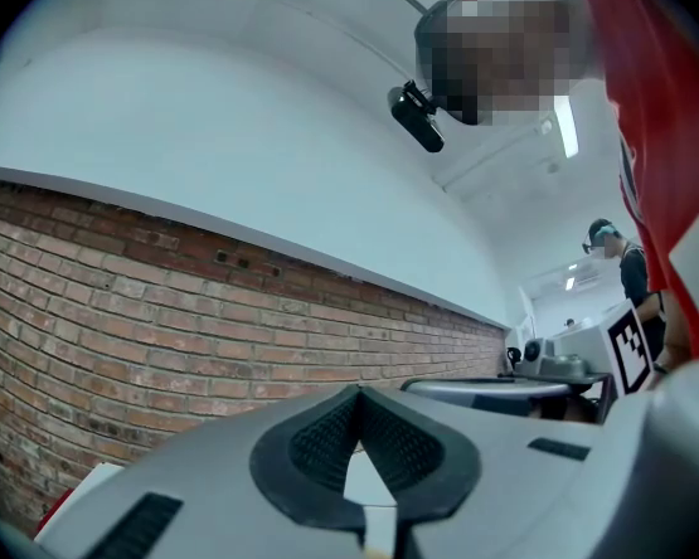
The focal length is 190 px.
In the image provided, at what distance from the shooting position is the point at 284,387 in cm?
57.2

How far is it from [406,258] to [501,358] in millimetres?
2275

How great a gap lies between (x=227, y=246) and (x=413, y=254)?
3.031 feet

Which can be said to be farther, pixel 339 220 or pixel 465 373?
pixel 465 373

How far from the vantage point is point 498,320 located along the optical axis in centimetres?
182.4

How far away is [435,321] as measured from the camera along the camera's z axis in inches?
48.26

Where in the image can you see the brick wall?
[142,310]

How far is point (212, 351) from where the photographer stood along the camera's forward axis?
49.0 cm

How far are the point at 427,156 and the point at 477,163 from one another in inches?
23.43

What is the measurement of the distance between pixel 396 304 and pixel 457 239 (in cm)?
112.1

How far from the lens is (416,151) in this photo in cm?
189.2

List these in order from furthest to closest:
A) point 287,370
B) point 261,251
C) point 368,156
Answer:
point 368,156
point 261,251
point 287,370

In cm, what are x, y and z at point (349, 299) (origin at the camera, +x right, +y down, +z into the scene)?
(0.0, 8.9, 86.5)

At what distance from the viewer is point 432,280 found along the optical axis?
1109mm

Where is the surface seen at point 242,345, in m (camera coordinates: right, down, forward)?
(-0.347, 0.209, 0.549)

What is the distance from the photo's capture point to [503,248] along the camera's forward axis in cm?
288.1

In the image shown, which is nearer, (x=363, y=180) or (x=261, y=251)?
(x=261, y=251)

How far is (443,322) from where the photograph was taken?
128.9 cm
